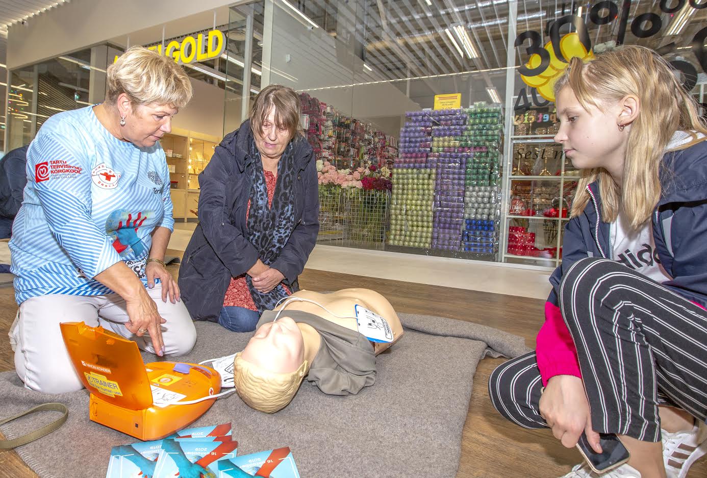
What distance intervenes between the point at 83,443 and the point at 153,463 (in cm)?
33

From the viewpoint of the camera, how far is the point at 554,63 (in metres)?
5.54

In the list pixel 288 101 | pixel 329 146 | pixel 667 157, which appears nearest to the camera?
pixel 667 157

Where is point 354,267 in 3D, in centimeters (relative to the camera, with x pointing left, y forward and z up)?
(-1, 484, -31)

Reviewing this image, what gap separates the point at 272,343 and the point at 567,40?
5773 millimetres

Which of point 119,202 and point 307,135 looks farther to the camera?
point 307,135

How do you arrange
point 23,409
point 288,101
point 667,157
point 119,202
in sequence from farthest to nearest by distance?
point 288,101, point 119,202, point 23,409, point 667,157

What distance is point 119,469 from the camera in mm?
1004

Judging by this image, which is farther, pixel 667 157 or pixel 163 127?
pixel 163 127

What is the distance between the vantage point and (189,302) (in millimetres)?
2305

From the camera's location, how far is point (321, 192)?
22.3ft

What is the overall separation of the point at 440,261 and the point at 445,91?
2.53 meters

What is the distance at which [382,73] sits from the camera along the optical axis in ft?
26.5

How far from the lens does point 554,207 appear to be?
18.1 ft

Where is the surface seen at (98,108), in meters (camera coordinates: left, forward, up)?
(0.95, 1.64, 0.49)

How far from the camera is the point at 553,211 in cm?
547

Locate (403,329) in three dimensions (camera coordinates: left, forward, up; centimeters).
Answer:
(-27, 234, -48)

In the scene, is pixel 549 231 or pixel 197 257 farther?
pixel 549 231

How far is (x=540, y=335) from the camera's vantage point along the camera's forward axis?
4.00ft

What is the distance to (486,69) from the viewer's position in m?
6.61

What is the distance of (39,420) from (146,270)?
700 mm

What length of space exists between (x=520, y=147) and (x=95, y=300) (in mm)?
5312

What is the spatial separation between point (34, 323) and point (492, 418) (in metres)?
1.58
